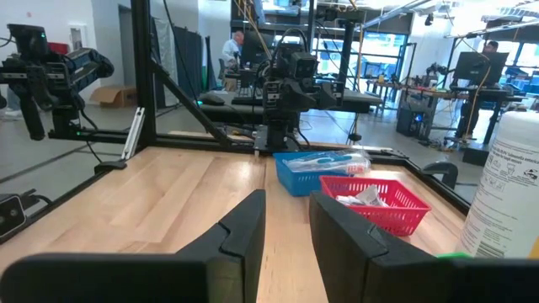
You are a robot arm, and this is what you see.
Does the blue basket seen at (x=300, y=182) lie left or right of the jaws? Pretty sure it's right.
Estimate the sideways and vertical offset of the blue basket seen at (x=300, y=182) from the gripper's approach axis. In gripper coordinates, pointing the fingers straight at the blue basket seen at (x=300, y=182) calls for a shift of 52 millimeters to the right and 183 millimeters down.
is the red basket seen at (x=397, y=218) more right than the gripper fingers Yep.
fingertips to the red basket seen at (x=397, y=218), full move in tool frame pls Measured from the fingertips in the gripper frame, the red basket seen at (x=397, y=218) lies 188 millimeters to the right, 184 millimeters down and 260 millimeters forward.
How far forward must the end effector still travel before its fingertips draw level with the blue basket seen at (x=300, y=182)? The blue basket seen at (x=300, y=182) is 381 millimeters ahead.
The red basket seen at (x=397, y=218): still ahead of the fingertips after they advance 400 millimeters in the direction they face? Nope.
